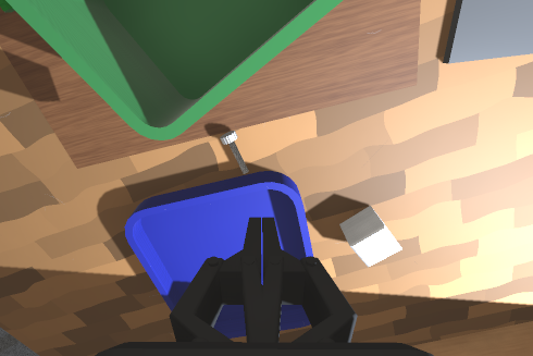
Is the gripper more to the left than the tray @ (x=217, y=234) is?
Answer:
No
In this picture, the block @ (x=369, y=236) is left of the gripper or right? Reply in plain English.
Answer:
To line up with the block @ (x=369, y=236), the gripper must shift right.
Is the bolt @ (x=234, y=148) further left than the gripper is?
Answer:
Yes
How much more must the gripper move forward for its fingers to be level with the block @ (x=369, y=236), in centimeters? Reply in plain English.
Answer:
The axial distance from the jaws to the block @ (x=369, y=236) is 7.7 cm.
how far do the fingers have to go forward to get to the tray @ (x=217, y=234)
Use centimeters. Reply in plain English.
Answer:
The approach-axis offset between the TCP and the tray @ (x=217, y=234) is 10.9 cm.
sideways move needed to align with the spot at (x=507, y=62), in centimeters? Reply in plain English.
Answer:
The off-center distance of the spot at (x=507, y=62) from the gripper centerline is 19.3 cm to the right.
